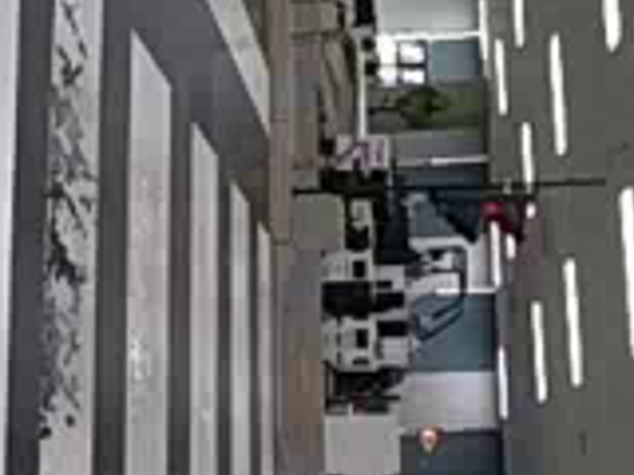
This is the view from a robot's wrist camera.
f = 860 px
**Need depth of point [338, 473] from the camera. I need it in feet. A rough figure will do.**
roughly 28 ft

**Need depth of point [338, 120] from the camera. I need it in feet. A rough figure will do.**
roughly 35 ft

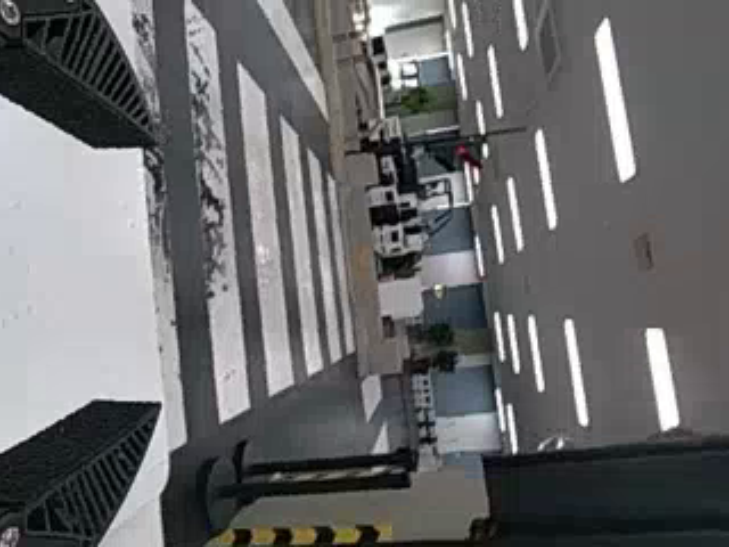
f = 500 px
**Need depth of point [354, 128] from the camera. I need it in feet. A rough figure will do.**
roughly 25 ft

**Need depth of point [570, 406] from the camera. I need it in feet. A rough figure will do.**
roughly 21 ft

